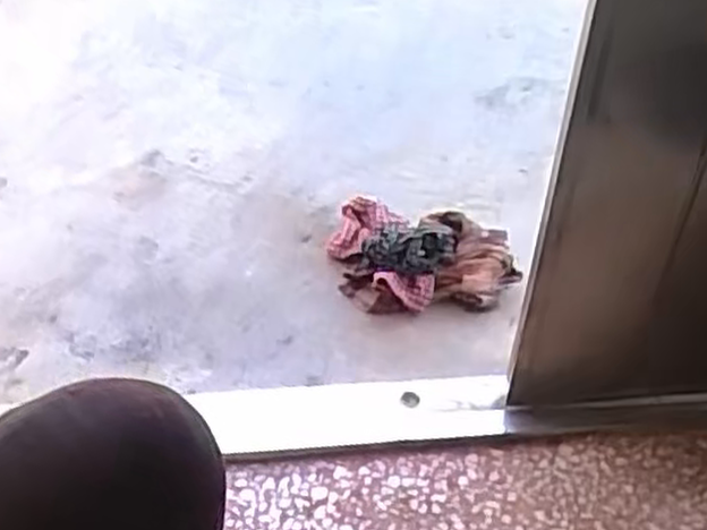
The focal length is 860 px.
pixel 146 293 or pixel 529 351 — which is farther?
pixel 146 293

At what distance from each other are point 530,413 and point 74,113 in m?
1.021

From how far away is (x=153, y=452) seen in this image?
0.416 metres

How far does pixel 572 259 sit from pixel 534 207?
1.361ft

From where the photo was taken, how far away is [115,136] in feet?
4.939

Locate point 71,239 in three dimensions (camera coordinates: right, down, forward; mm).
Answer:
(-444, -40, 1338)

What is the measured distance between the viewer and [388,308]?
1.215 meters

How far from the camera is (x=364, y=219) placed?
1328mm

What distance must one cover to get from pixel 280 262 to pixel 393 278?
213mm

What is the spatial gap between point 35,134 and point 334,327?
751 millimetres

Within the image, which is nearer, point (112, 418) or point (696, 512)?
point (112, 418)

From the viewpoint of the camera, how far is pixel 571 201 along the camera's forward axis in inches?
39.61

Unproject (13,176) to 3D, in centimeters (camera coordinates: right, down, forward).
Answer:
(-59.1, -15.5, 146.9)

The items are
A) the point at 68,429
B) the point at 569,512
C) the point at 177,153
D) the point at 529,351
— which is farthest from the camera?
the point at 177,153

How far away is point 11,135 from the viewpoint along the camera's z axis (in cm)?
154.9

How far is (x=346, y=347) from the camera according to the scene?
3.812 ft

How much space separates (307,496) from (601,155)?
0.518 meters

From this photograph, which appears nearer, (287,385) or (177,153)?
(287,385)

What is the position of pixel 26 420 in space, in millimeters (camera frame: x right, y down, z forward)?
(-160, 76, 410)

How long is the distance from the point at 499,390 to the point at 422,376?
9.8 cm

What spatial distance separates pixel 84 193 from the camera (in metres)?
1.396

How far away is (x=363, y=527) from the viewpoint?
92.0 centimetres

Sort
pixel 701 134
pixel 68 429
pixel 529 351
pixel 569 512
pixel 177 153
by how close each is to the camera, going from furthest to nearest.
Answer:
1. pixel 177 153
2. pixel 701 134
3. pixel 529 351
4. pixel 569 512
5. pixel 68 429
